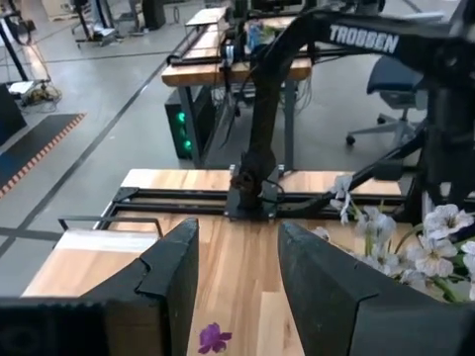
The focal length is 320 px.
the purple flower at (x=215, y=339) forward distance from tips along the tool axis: 15 centimeters
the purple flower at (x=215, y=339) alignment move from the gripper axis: left: 1 centimeter, down: 21 centimeters
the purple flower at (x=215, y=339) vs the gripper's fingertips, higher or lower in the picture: lower
